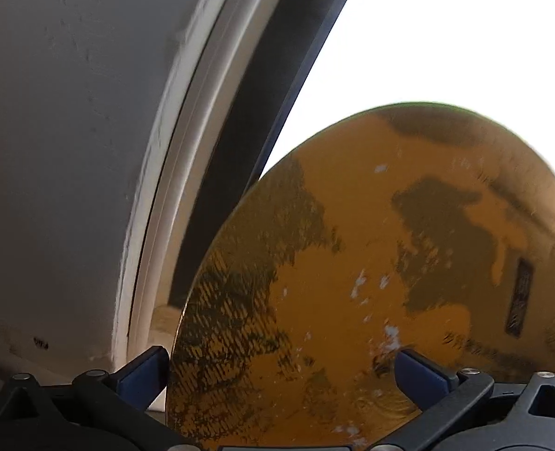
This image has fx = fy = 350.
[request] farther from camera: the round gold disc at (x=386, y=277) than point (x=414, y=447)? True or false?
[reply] True.
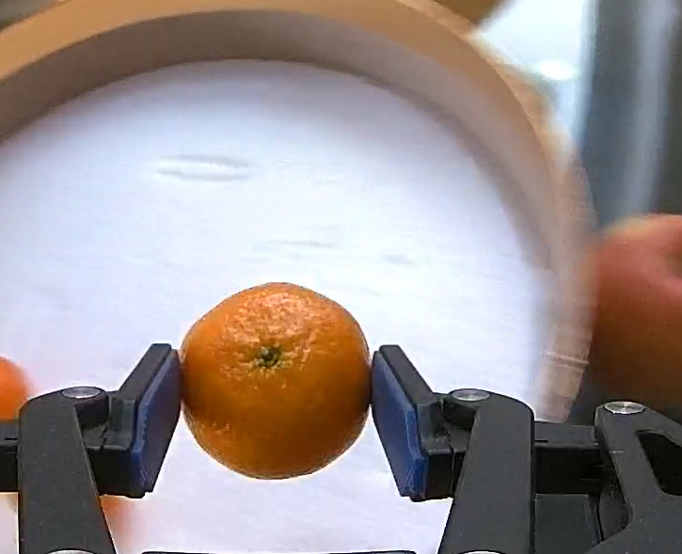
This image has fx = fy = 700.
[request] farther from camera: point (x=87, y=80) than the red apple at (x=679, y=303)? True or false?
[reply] True.
